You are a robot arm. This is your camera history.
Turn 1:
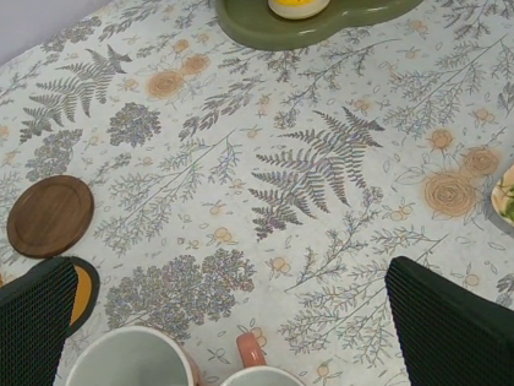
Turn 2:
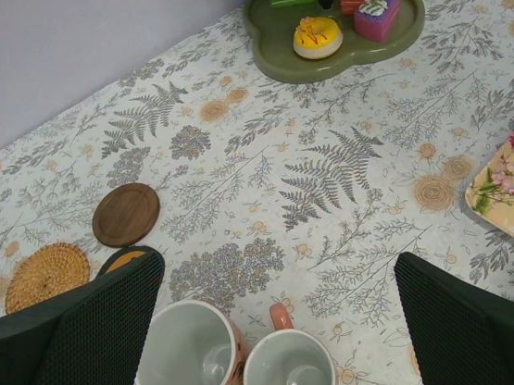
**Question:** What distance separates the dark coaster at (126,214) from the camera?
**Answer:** 50.7 centimeters

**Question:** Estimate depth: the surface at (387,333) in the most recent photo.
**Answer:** 35.7 centimeters

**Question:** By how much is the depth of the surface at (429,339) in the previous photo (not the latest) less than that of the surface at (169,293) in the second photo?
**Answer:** 32.0 centimeters

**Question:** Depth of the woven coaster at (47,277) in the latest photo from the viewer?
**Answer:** 48.7 centimeters

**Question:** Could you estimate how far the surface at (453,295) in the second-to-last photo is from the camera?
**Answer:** 11.2 centimeters

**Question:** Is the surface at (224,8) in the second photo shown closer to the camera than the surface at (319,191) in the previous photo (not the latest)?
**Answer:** no

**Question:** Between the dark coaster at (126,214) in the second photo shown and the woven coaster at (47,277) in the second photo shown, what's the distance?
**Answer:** 11.8 centimeters

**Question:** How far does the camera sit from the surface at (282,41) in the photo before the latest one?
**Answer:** 55.6 centimeters

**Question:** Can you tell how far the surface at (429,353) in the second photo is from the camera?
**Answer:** 11.2 centimeters

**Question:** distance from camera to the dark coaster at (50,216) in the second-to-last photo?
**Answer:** 50.0 centimeters

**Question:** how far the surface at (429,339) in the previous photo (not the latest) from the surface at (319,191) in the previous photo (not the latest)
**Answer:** 34.8 centimeters

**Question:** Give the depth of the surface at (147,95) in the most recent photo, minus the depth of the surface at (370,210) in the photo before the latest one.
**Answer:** 17.7 centimeters

